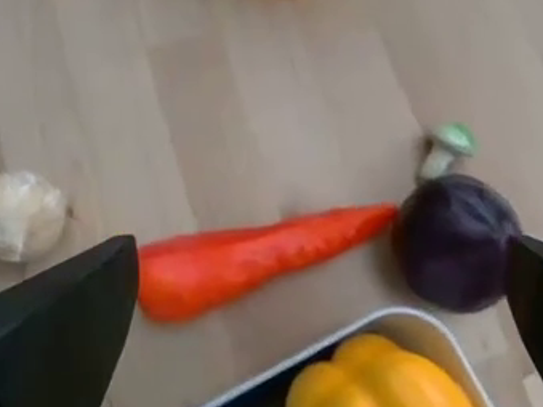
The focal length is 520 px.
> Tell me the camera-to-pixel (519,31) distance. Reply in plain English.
About 32.2 centimeters.
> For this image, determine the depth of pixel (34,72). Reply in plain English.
Looks like 30.5 centimeters.
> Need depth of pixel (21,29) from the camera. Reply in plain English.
Estimated at 31.1 centimeters.
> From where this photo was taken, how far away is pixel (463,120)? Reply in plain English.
Estimated at 30.8 centimeters.
